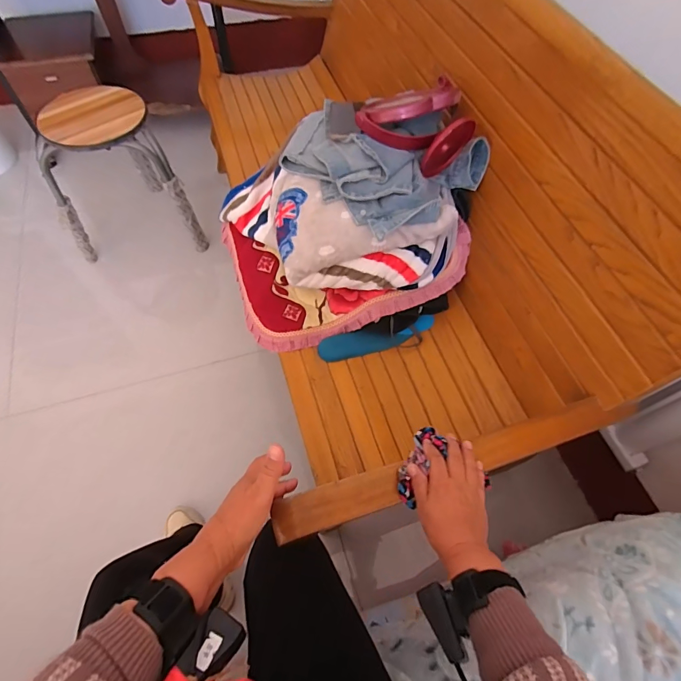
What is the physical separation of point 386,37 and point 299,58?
1080 mm

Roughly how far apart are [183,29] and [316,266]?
1.570m

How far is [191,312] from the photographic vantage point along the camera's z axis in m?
1.765

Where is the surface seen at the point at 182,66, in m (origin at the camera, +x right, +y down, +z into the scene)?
(-0.692, -1.200, 1.758)

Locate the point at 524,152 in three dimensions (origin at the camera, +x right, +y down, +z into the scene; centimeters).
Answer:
(32.4, -33.3, 70.9)

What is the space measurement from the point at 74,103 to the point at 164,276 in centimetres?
76.0

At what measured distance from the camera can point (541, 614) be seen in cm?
52.1

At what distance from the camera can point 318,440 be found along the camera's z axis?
73.7 cm

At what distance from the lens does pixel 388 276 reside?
77.8 cm

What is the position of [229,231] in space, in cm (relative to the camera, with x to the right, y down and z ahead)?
(-27.3, -26.8, 98.3)

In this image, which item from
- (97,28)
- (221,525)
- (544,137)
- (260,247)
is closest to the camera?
(221,525)

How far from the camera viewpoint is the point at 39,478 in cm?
118.8

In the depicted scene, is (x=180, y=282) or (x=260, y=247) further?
(x=180, y=282)

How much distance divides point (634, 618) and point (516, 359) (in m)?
0.415

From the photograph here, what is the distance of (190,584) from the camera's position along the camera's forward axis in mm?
346

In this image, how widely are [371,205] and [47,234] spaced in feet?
4.814

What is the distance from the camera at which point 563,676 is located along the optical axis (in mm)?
324

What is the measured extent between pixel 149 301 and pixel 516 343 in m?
1.560

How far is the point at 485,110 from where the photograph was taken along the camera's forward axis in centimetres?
77.7

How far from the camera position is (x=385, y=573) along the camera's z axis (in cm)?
146.4

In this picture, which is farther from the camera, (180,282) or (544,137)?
(180,282)

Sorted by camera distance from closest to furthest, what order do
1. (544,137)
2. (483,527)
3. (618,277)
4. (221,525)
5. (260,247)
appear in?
(221,525), (483,527), (618,277), (544,137), (260,247)
